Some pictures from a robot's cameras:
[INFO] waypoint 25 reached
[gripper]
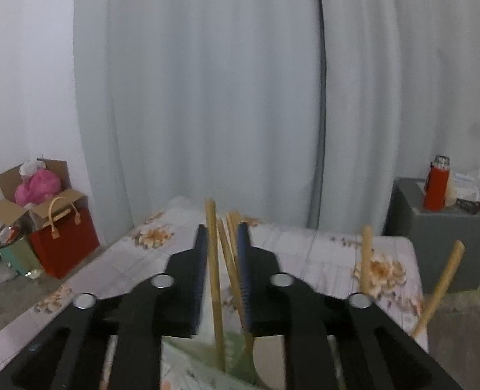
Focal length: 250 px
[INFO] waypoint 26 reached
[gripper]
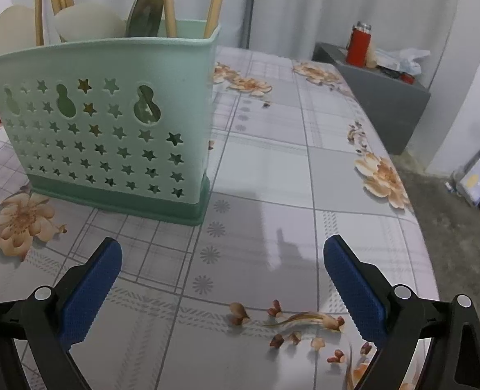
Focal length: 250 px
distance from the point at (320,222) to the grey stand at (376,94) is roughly 93.9 centimeters
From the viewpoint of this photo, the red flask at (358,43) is 79.7 centimeters away.
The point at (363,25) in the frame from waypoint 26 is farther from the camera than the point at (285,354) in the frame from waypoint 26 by 59.6 centimeters.
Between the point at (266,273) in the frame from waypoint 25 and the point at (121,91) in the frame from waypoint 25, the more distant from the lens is the point at (121,91) in the frame from waypoint 25.
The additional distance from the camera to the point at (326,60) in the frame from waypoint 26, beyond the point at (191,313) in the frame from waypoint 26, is 74.9 centimeters.
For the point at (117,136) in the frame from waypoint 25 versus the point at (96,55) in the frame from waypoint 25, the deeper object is the point at (117,136) in the frame from waypoint 25.
